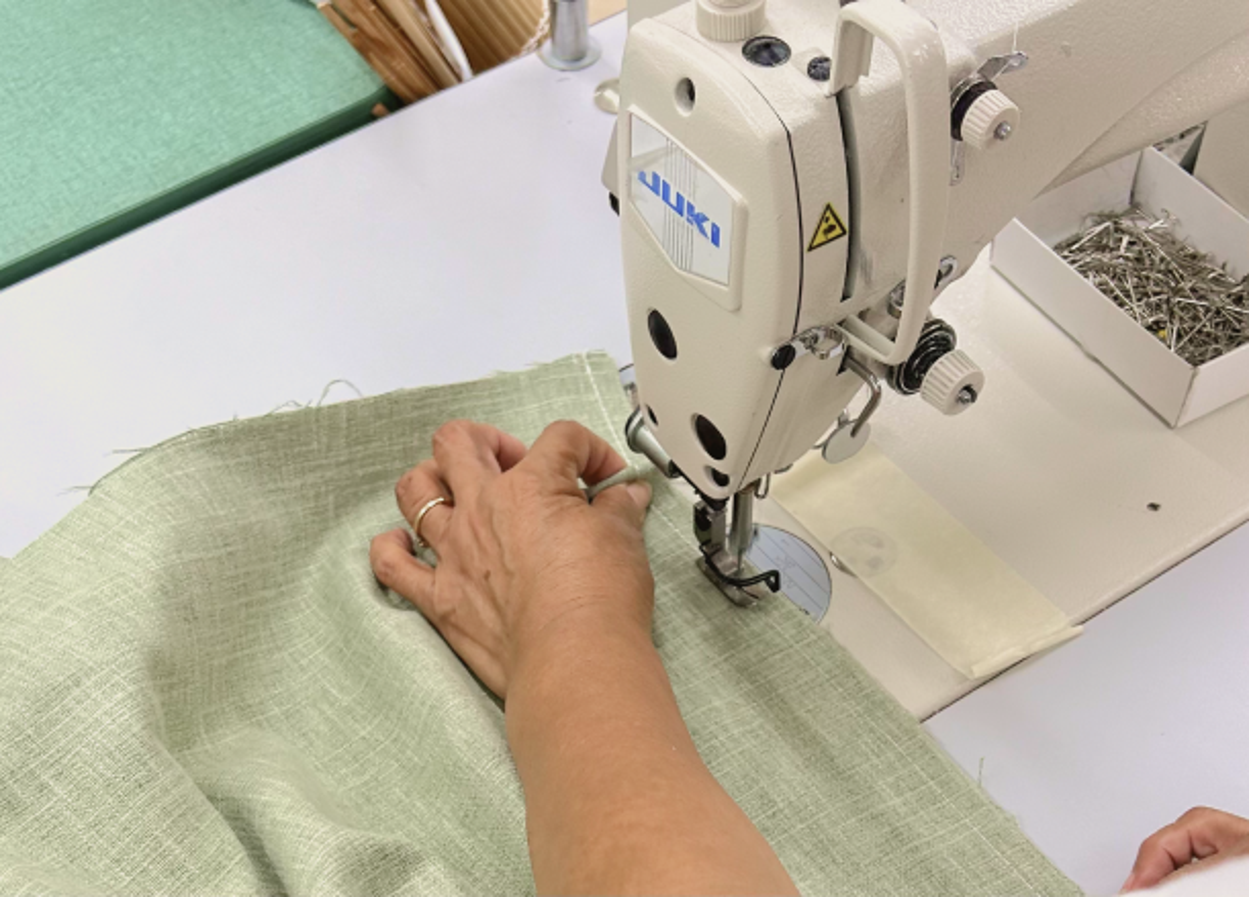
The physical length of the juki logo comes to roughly 3.1 cm.
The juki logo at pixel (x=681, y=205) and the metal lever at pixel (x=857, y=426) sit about 10.8 cm from each other.
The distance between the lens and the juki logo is 60.2 cm.
